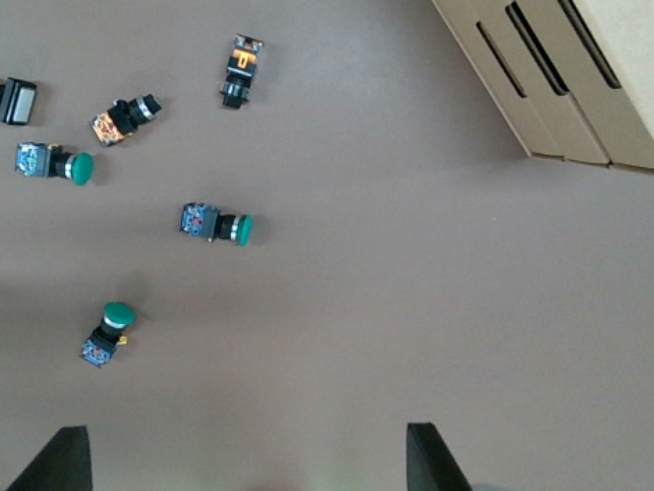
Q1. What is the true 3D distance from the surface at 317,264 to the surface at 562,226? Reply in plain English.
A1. Best guess: 11.6 inches.

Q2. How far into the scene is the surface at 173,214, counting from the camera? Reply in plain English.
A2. That's 24.9 inches.

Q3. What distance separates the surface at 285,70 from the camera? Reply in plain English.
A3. About 23.7 inches from the camera.

